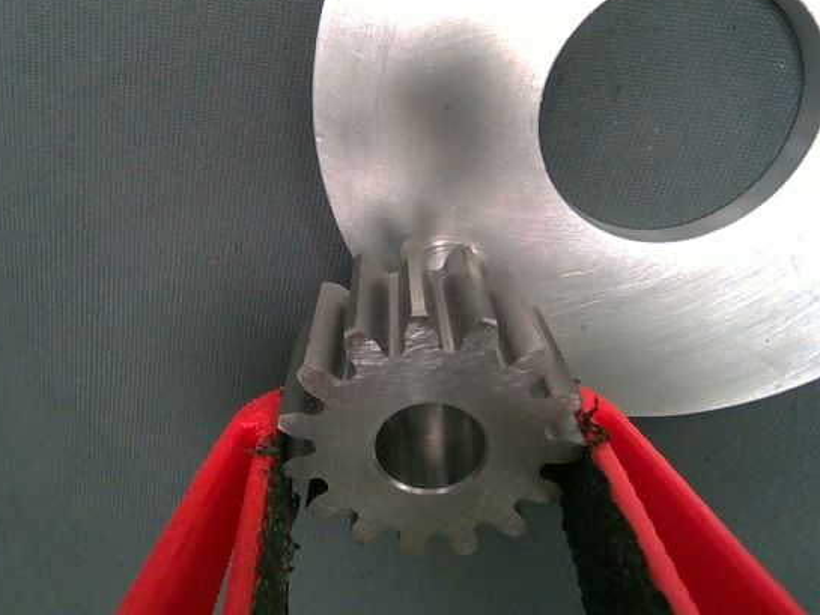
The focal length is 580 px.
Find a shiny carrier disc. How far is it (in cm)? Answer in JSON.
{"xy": [485, 119], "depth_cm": 10.7}
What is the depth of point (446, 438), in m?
0.085
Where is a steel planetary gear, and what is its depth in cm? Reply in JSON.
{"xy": [425, 442], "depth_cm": 8.5}
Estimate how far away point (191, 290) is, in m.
0.140
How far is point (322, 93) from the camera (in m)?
0.108
